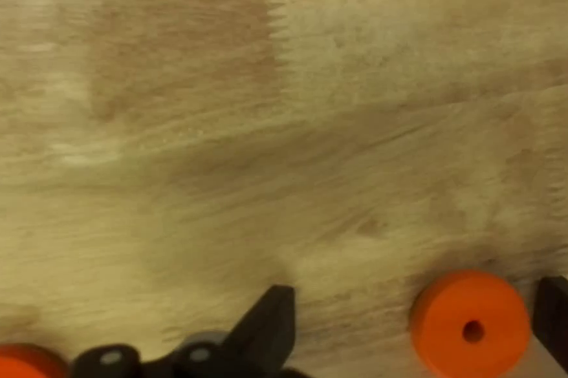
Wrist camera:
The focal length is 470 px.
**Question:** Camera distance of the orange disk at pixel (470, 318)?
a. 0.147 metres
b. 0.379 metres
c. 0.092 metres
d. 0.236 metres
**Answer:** a

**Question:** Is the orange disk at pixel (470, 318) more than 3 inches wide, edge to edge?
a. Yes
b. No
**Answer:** b

